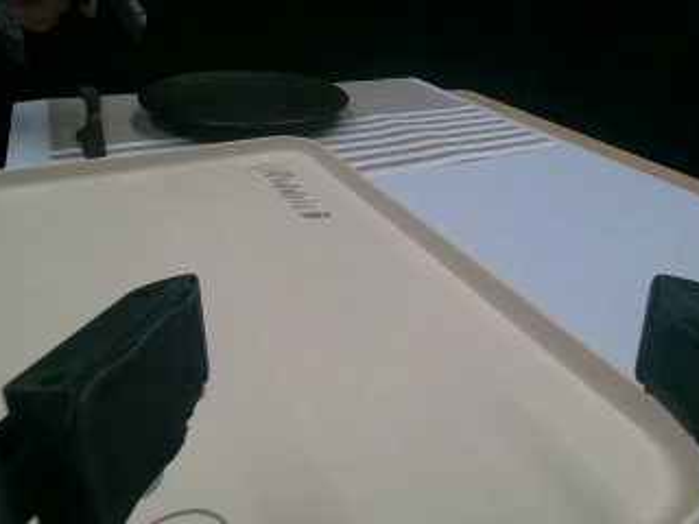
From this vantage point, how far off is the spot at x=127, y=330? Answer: Roughly 7.0 centimetres
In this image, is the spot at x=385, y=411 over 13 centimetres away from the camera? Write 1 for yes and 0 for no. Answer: 1
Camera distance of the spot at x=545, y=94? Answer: Roughly 127.4 centimetres
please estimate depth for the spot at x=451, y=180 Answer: Roughly 38.8 centimetres
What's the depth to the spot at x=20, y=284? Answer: Roughly 25.0 centimetres
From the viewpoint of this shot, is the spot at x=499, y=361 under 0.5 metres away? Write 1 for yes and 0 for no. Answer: 1
